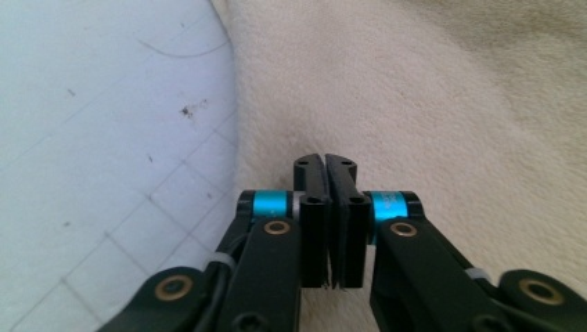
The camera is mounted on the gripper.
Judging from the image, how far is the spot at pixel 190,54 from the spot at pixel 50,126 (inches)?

2.8 in

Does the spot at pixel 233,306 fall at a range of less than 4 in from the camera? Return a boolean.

true

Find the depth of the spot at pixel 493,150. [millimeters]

132 mm

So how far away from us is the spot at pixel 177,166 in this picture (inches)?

4.9 in

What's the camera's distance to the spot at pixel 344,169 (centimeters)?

9.4 cm

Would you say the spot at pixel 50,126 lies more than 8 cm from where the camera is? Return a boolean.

true

